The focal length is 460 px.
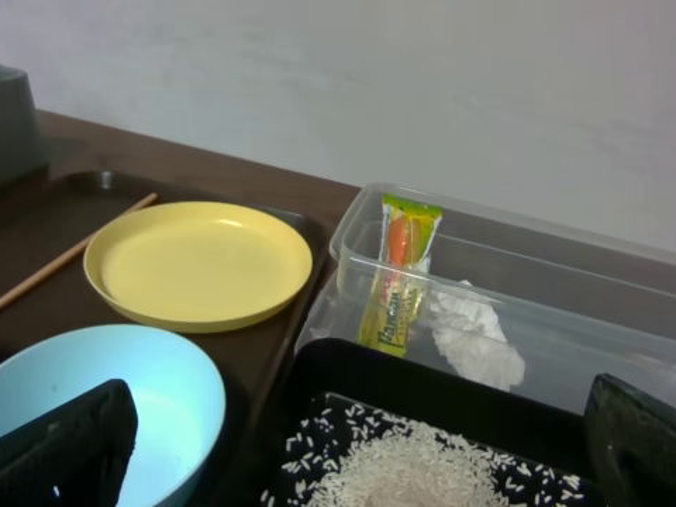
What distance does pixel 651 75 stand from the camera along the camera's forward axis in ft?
1.558

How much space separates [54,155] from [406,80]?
438mm

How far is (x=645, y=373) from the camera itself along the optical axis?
33.7 cm

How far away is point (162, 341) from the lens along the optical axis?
266 mm

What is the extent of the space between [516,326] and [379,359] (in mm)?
100

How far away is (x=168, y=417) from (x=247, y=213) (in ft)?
0.800

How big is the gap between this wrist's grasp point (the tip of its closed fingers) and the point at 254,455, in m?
0.168

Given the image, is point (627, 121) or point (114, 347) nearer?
point (114, 347)

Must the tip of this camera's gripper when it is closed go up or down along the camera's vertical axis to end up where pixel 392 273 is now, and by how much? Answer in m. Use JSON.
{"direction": "up", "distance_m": 0.021}

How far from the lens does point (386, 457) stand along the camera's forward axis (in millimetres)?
270

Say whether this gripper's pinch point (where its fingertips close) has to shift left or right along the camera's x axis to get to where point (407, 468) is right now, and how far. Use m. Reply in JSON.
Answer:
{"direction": "right", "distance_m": 0.038}

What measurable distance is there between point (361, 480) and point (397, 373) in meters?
0.066

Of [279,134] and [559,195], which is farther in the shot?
[279,134]

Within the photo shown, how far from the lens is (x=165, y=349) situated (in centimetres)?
26.6

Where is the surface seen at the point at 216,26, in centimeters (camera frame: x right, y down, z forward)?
(-15.2, -28.5, 57.3)

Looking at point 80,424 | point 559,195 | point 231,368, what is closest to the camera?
point 80,424

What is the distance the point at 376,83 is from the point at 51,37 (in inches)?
18.23

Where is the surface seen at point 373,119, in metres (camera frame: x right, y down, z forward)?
(0.046, -0.170, 0.574)

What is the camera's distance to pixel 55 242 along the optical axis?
1.332 feet

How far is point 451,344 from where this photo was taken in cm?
32.7

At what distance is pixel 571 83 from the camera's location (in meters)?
0.498

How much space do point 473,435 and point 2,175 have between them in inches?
20.61

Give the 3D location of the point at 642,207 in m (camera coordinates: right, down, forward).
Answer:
(0.368, -0.055, 0.537)

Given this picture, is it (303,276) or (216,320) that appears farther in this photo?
(303,276)

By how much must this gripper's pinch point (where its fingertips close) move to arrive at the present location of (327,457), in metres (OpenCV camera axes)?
(-0.008, 0.084, 0.171)

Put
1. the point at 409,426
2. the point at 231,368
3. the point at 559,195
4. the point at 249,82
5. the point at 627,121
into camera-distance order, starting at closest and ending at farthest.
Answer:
1. the point at 409,426
2. the point at 231,368
3. the point at 627,121
4. the point at 559,195
5. the point at 249,82

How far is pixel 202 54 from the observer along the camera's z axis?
59.4cm
